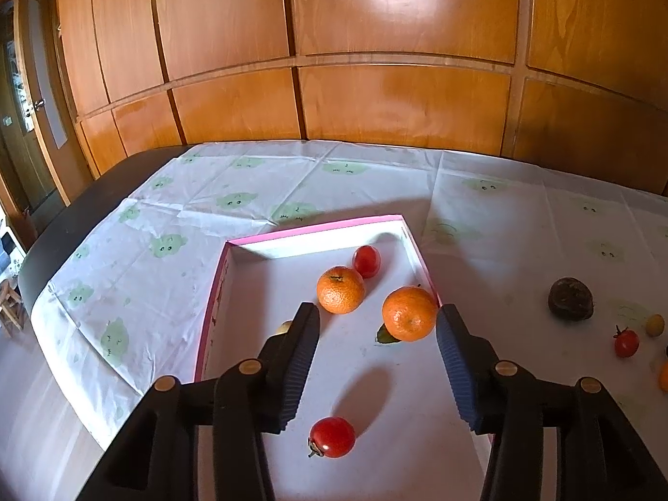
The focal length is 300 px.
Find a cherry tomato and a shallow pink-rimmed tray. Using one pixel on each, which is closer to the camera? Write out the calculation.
Cherry tomato: pixel (367, 261), depth ≈ 26.3 cm
Shallow pink-rimmed tray: pixel (311, 230), depth ≈ 29.0 cm
Depths: 26.3 < 29.0
Closer to the camera: cherry tomato
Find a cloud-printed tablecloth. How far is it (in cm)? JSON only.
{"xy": [243, 194], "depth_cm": 40.0}
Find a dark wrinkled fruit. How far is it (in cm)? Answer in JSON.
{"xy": [570, 298], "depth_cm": 22.1}
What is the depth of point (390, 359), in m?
0.209
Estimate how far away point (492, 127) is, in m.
0.450
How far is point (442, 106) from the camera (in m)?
0.452
